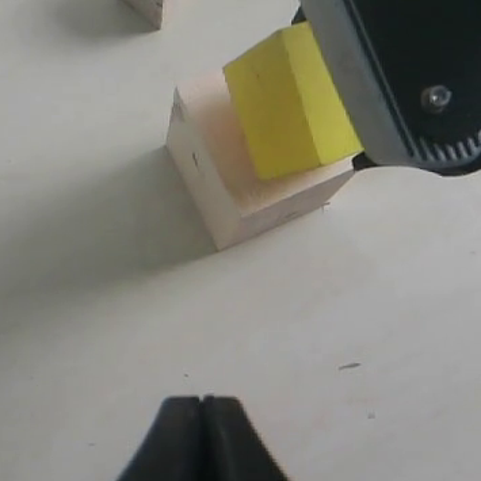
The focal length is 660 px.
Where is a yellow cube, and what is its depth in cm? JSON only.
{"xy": [298, 129], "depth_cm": 28.4}
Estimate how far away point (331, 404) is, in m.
0.410
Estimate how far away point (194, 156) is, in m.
0.379
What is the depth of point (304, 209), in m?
0.415
